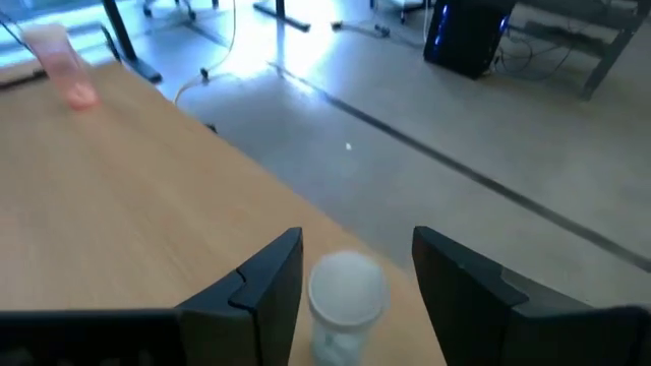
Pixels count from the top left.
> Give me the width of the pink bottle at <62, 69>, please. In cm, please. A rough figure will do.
3
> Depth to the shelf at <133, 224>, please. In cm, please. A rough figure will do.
19
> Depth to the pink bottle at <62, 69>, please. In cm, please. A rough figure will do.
25
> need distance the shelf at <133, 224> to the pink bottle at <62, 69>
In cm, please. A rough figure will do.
16
